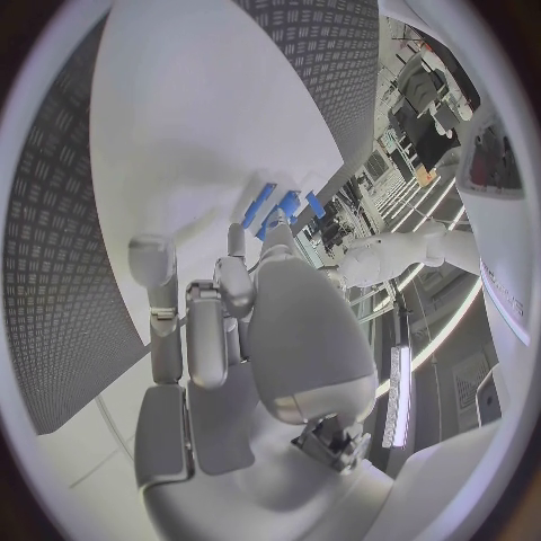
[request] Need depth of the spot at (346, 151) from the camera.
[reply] 243 mm
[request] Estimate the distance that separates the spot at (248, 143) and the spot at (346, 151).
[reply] 262 mm
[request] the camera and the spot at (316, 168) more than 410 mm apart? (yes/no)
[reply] No
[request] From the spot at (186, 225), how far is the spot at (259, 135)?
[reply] 76 mm
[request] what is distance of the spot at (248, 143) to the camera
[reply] 88 mm
